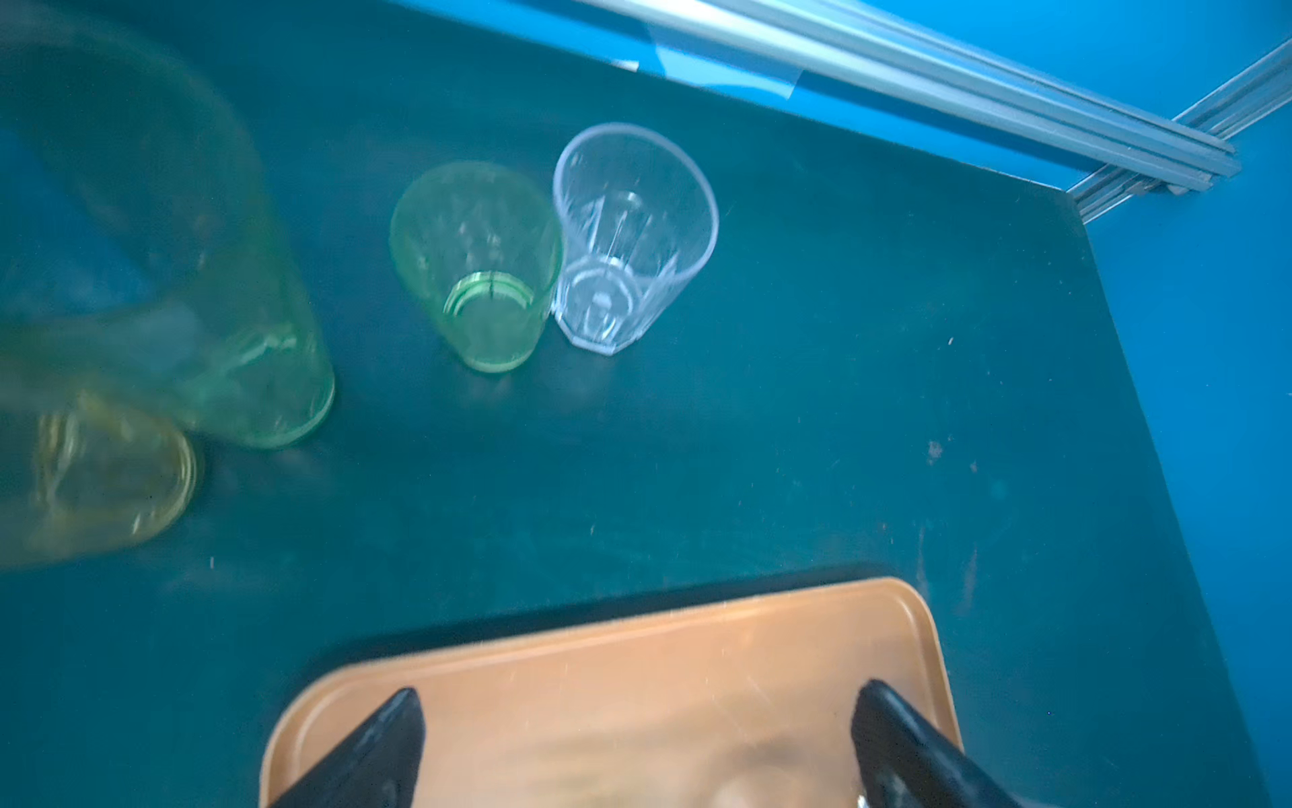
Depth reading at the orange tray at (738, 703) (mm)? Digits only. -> 266
